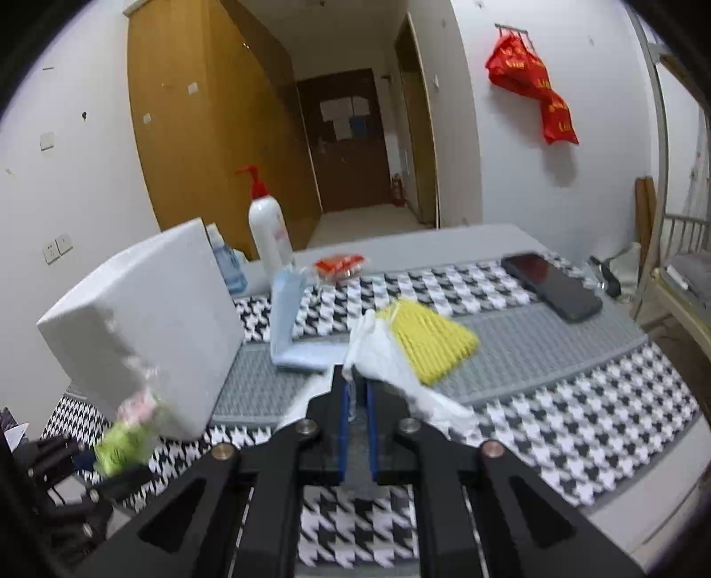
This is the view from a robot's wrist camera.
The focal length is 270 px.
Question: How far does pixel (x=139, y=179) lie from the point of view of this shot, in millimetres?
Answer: About 1115 millimetres.

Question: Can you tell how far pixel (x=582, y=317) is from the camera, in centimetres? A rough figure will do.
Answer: About 24 centimetres.

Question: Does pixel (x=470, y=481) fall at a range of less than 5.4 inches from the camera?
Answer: yep

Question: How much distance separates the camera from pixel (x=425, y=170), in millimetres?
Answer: About 2452 millimetres from the camera.

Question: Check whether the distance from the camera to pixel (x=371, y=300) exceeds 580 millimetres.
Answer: nope

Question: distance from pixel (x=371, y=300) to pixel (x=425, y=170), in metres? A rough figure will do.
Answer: 2.57 metres

